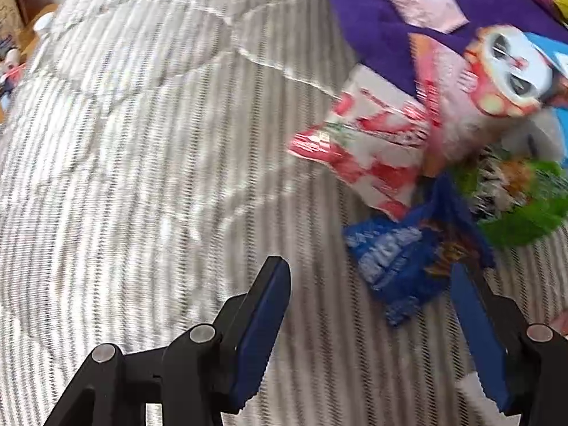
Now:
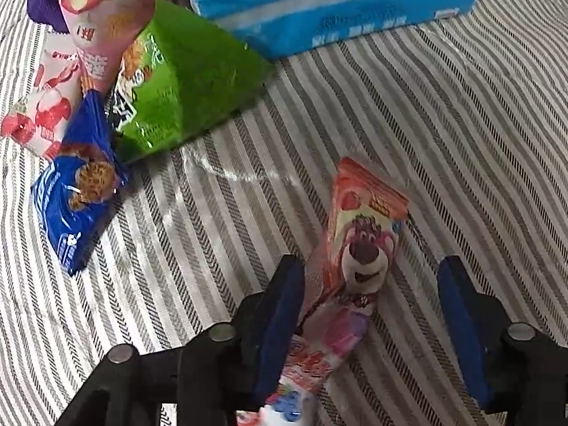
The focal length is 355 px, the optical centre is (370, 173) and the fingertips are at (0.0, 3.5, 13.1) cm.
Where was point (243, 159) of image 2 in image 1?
[533, 269]
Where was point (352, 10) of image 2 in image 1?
out of view
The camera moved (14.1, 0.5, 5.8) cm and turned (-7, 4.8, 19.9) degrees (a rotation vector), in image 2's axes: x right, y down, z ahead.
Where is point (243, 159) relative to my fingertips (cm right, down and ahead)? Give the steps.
In image 1: (533, 269)
Lens distortion: too large to triangulate
Depth ≈ 14.1 cm
Right of the camera ≈ -5.3 cm
Down from the camera ≈ -0.6 cm
From the fingertips = (right, down, depth) − fingertips = (-5.3, -0.6, 14.1) − (0.0, 3.5, 13.1) = (-5.3, -4.1, 1.0) cm
Is that point where the fingertips would close? no
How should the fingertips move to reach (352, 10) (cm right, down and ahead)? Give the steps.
In image 1: out of view, so can't triangulate
Depth ≈ 15.7 cm
Right of the camera ≈ -0.9 cm
Down from the camera ≈ -7.8 cm
From the fingertips = (right, down, depth) − fingertips = (-0.9, -7.8, 15.7) − (0.0, 3.5, 13.1) = (-0.9, -11.3, 2.6) cm
Is that point where the fingertips would close? no
